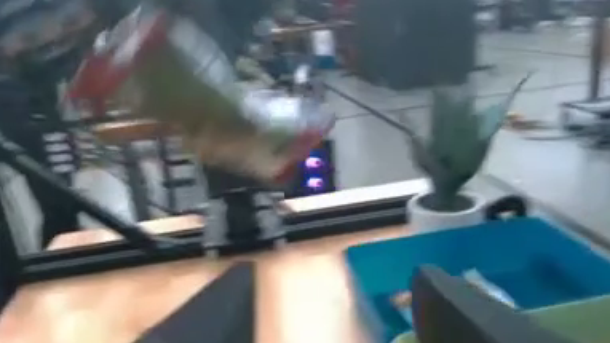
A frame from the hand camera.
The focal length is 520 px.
(1) Which is closer: the blue tray near column 492, row 262, pixel column 16, row 187? Tell me briefly.
Solution: Pretty sure it's the blue tray near column 492, row 262.
(2) What's the range from the camera to pixel column 551, row 120? Roughly is fine. Tell me briefly.
Solution: Close to 438 centimetres.
(3) Judging from the image, how far is the blue tray near column 492, row 262 from pixel column 454, row 118? Roughly is fine. Tell me briefly.
Solution: 19 centimetres or so.
